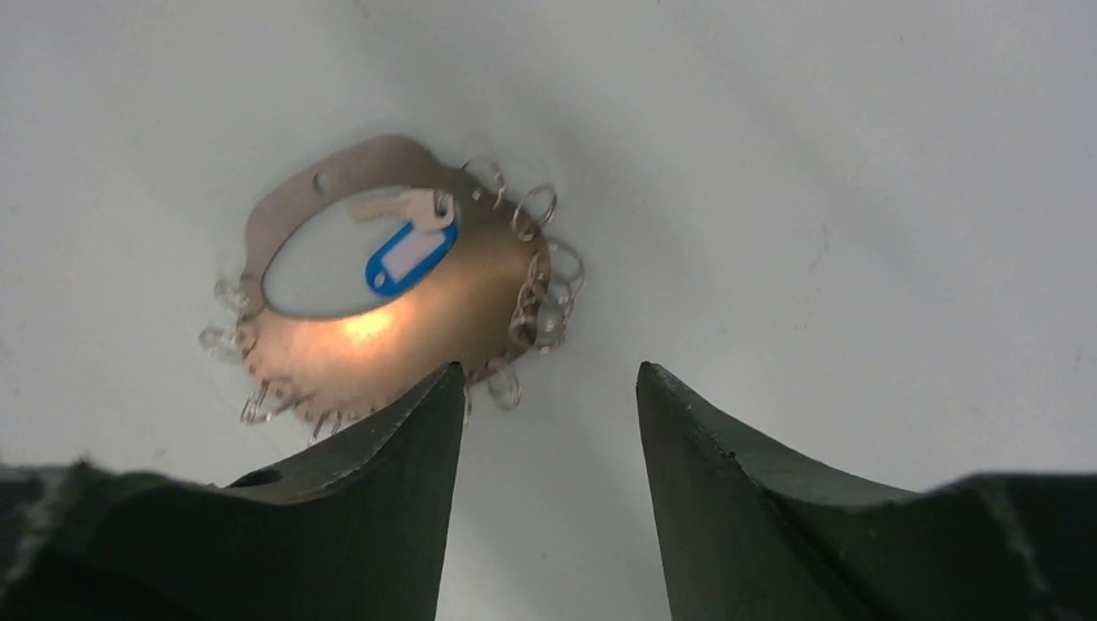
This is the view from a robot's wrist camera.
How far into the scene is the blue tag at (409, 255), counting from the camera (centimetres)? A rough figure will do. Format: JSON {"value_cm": 25}
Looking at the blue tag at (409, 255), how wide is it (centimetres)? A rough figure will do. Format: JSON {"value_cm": 2}
